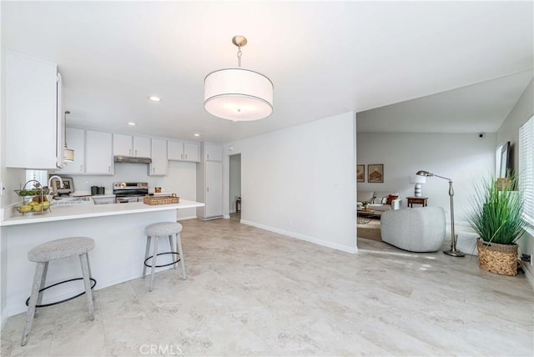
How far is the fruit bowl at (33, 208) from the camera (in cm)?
201.2
